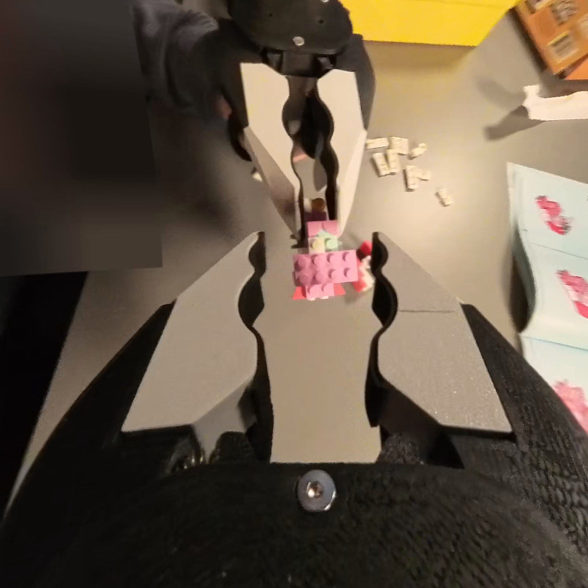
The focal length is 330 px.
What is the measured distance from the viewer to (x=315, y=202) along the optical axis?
17.8 centimetres

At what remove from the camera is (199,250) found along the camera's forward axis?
0.261 m

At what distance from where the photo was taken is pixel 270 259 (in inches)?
10.50

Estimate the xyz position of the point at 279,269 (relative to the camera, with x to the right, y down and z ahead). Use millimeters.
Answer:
(-10, -22, 266)

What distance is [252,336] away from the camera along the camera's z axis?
0.085 m

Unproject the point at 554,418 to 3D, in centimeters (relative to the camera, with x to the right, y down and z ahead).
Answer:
(5.2, 2.4, 6.3)

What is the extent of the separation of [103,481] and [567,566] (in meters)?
0.070

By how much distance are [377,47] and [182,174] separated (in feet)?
0.888

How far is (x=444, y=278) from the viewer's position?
0.282m

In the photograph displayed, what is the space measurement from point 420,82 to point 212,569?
429 millimetres

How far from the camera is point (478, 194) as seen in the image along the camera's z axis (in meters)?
0.310

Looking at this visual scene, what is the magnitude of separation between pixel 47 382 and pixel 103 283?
0.134m

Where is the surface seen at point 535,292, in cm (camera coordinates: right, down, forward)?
(21.1, -0.3, 26.8)

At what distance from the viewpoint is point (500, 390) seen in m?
0.068

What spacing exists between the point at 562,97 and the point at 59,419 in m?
0.583

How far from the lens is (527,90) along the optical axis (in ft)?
0.983

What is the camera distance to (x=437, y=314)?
0.286 feet

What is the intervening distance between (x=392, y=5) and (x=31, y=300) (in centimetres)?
45.0
